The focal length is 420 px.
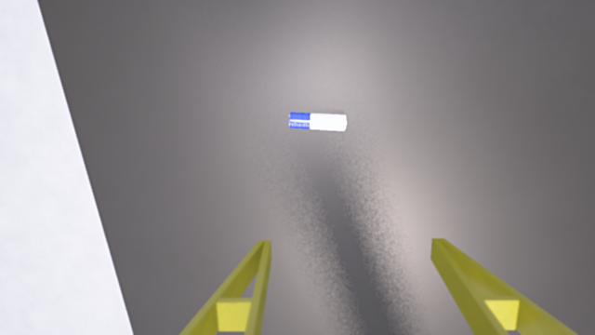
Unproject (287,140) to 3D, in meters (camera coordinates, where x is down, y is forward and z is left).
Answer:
(-0.026, 0.390, 0.009)

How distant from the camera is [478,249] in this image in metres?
0.405

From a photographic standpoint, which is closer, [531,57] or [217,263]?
[531,57]

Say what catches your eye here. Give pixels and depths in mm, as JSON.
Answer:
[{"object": "battery", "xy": [317, 121], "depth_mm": 370}]

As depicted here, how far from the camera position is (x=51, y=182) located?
1.346m

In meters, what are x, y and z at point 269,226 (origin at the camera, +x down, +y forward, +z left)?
(0.058, 0.409, 0.028)

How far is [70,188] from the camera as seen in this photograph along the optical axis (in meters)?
1.347

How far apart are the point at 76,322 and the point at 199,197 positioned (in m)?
1.347

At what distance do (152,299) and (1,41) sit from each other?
3.997 ft

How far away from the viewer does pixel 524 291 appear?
41.3 cm

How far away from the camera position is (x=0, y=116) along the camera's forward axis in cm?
130.5

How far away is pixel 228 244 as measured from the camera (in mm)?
415

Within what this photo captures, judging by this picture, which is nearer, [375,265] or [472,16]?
[472,16]

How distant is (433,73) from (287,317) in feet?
0.911

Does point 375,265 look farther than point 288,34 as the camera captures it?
Yes

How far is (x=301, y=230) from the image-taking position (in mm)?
409

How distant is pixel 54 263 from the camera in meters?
1.409

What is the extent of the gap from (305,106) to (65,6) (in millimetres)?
231
